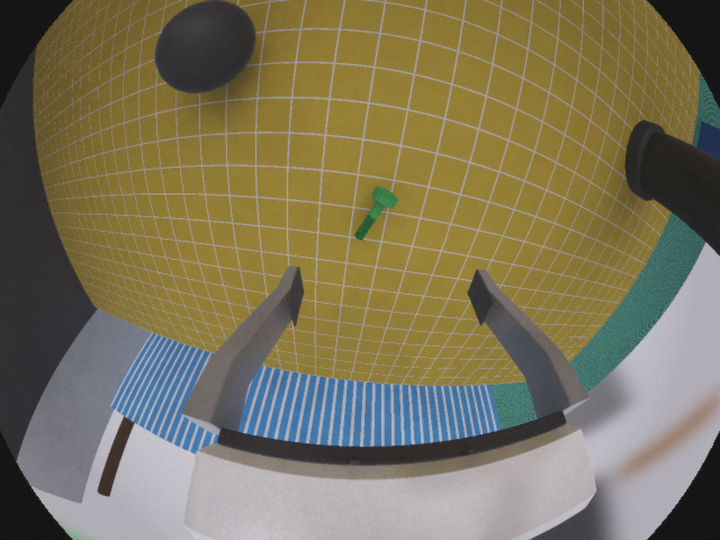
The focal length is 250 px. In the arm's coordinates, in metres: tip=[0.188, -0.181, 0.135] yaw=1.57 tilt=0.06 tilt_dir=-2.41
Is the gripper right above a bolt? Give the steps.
Bolt: pixel (377, 208)
Spot straight below the gripper: (384, 218)
Gap right in the picture ~ -0.007 m
Gap up in the picture ~ 0.014 m
Picture right, in the arm's axes = (cos(yaw), sin(yaw)) = (cos(1.57), sin(1.57)) = (0.001, 1.000)
Picture up, in the arm's axes = (-sin(yaw), cos(yaw)) = (-1.000, 0.001)
Move = gap right * picture right + gap up * picture up = -0.007 * (0.001, 1.000) + 0.014 * (-1.000, 0.001) = (-0.014, -0.007) m
New position = tip + move = (0.188, -0.181) + (-0.014, -0.007) = (0.174, -0.188) m
Distance to move = sqrt((-0.014)**2 + (-0.007)**2) = 0.016 m
Lined up (within 0.02 m)? 0.016 < 0.02, so yes
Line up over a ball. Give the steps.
Ball: pixel (210, 52)
Spot straight below the gripper: (384, 218)
Gap right in the picture ~ -0.097 m
Gap up in the picture ~ 0.128 m
Picture right, in the arm's axes = (cos(yaw), sin(yaw)) = (cos(1.57), sin(1.57)) = (0.001, 1.000)
Picture up, in the arm's axes = (-sin(yaw), cos(yaw)) = (-1.000, 0.001)
Move = gap right * picture right + gap up * picture up = -0.097 * (0.001, 1.000) + 0.128 * (-1.000, 0.001) = (-0.128, -0.097) m
New position = tip + move = (0.188, -0.181) + (-0.128, -0.097) = (0.060, -0.278) m
Distance to move = sqrt((-0.128)**2 + (-0.097)**2) = 0.161 m
Lined up to begin with (within 0.02 m)? 0.161 >= 0.02, so no
